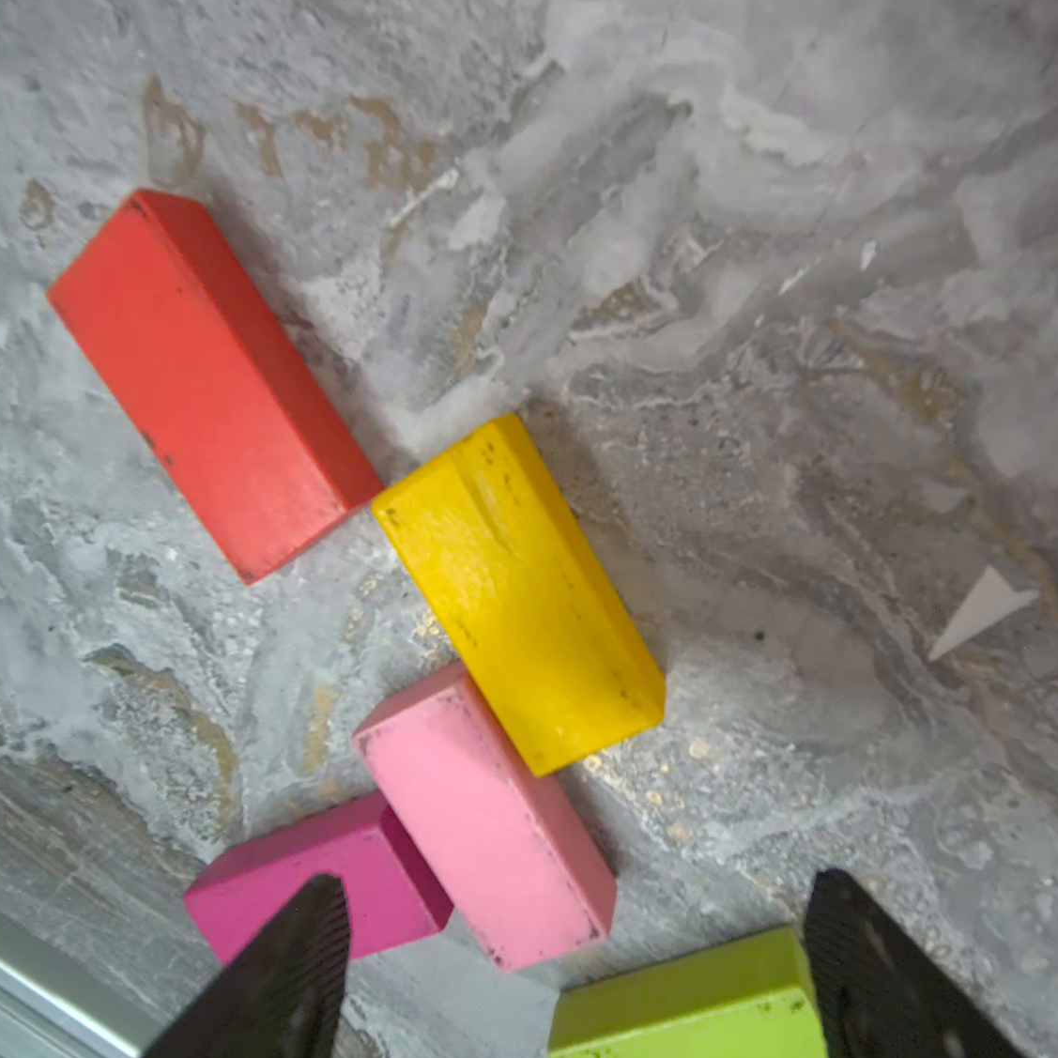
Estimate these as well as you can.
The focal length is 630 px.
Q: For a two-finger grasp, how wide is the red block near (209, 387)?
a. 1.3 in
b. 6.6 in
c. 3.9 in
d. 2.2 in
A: a. 1.3 in
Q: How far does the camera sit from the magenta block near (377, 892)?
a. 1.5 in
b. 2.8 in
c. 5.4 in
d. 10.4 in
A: c. 5.4 in
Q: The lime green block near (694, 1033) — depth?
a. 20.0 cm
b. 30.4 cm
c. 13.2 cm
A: c. 13.2 cm
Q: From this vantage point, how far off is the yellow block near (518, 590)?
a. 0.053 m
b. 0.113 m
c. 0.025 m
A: b. 0.113 m
